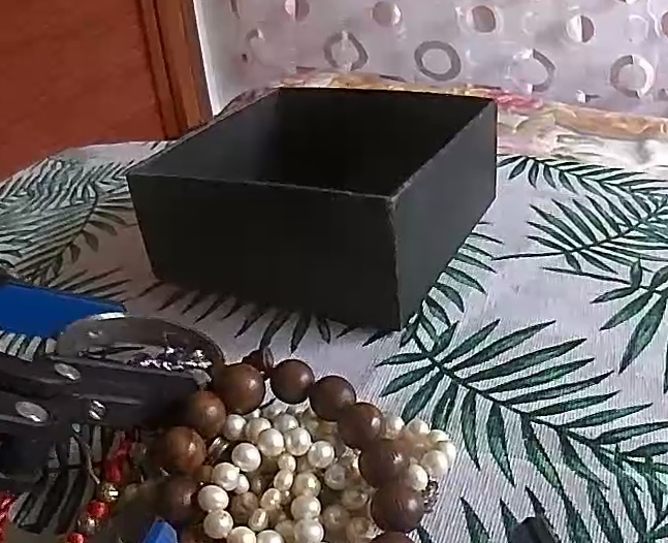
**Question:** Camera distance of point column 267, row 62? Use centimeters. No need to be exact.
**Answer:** Point column 267, row 62 appears at a camera distance of 233cm.

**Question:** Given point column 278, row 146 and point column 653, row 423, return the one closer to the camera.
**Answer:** Between point column 278, row 146 and point column 653, row 423, the one more in the foreground is point column 653, row 423.

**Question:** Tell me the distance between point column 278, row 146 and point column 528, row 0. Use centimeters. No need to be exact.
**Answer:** From point column 278, row 146 to point column 528, row 0 it is 184cm.

